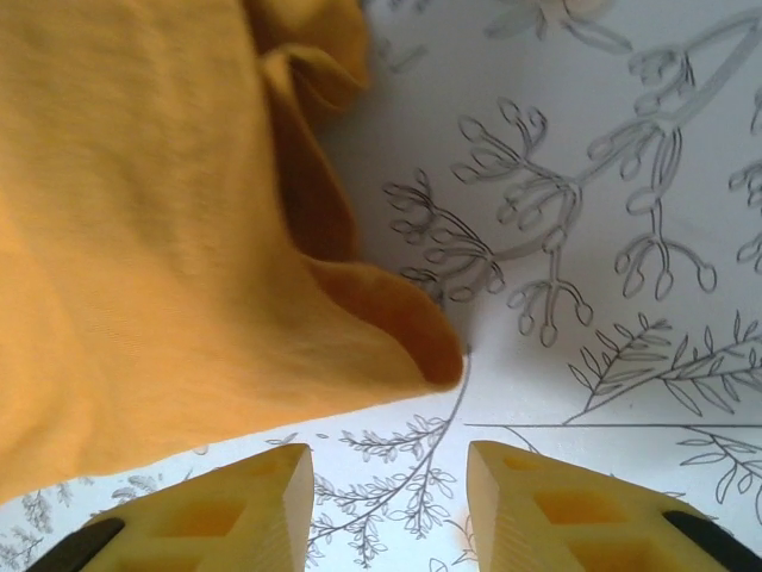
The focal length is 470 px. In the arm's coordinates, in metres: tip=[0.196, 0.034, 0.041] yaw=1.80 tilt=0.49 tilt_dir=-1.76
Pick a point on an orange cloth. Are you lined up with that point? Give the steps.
Orange cloth: pixel (194, 122)
Spot straight below the gripper: (441, 395)
Error right in the picture ≈ -0.045 m
Error up in the picture ≈ 0.067 m
Picture right, in the arm's axes = (cos(yaw), sin(yaw)) = (cos(1.80), sin(1.80)) = (-0.227, 0.974)
Picture up, in the arm's axes = (-sin(yaw), cos(yaw)) = (-0.974, -0.227)
Move = error right × picture right + error up × picture up = -0.045 × (-0.227, 0.974) + 0.067 × (-0.974, -0.227) = (-0.055, -0.059) m
Goal = tip + move = (0.196, 0.034) + (-0.055, -0.059) = (0.141, -0.025) m
Length of the move = √((-0.055)² + (-0.059)²) = 0.081 m
Lined up (within 0.02 m)? 0.081 ≥ 0.02, so no
